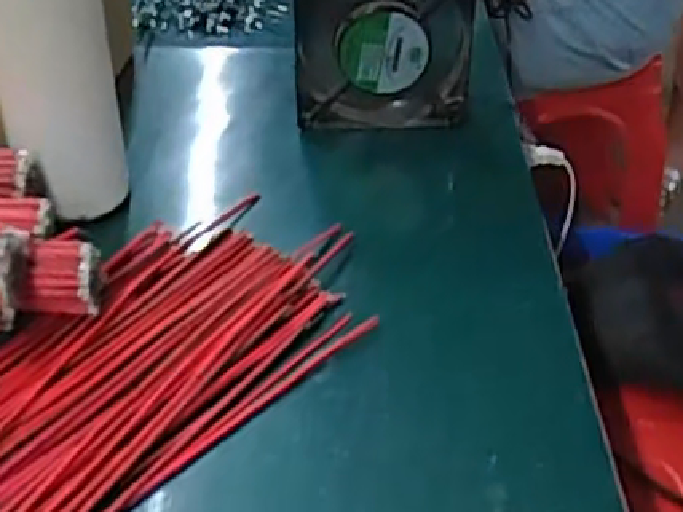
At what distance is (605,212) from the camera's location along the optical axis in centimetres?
171.8

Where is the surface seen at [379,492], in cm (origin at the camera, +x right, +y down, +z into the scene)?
(1.6, 10.0, 41.8)

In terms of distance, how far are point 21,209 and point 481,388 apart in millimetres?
259

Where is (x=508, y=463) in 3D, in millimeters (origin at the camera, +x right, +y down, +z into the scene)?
(73, 90, 427)

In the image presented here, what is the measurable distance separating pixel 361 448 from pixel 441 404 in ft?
0.16

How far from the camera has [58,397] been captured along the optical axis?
0.44 meters

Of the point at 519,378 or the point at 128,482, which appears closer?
the point at 128,482

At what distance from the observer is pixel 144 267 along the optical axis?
0.53 meters

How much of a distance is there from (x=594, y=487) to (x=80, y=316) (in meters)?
0.26

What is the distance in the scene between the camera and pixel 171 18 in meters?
0.85

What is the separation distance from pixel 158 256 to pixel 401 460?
7.40 inches

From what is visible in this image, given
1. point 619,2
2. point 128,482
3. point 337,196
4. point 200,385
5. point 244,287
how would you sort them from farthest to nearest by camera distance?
1. point 619,2
2. point 337,196
3. point 244,287
4. point 200,385
5. point 128,482

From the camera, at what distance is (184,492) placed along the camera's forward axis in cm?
42.2

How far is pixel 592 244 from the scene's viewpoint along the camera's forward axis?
4.102 feet

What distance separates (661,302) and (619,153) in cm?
85.7

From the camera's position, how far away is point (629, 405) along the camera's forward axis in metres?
0.77

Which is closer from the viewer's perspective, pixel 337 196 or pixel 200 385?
pixel 200 385

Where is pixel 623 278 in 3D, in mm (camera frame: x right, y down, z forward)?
(238, 19, 806)

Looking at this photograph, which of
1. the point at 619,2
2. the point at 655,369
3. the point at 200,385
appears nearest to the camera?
the point at 200,385

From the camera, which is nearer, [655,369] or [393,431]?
[393,431]

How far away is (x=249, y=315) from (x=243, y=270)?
0.03m

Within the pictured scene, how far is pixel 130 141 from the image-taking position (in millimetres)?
663

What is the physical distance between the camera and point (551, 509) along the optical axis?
40.8 cm
